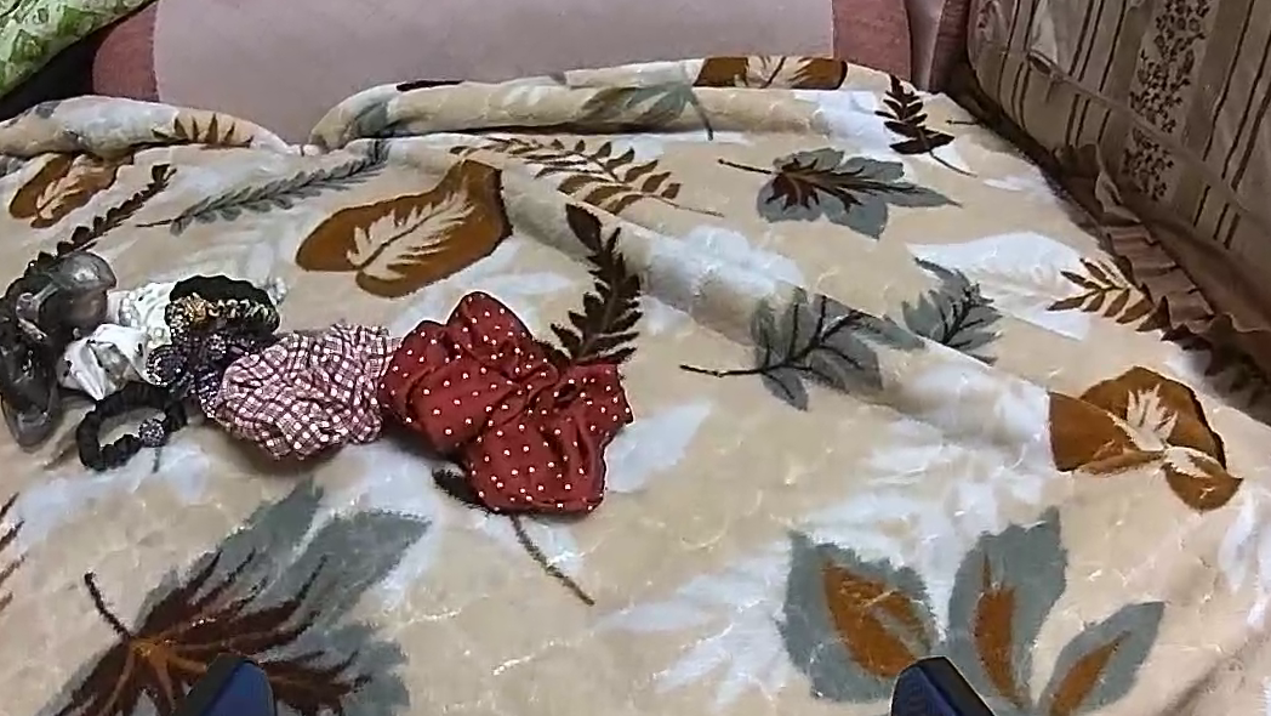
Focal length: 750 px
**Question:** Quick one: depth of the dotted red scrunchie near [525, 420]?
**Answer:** 0.270 metres

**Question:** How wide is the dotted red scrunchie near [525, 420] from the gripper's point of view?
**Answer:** 0.086 metres

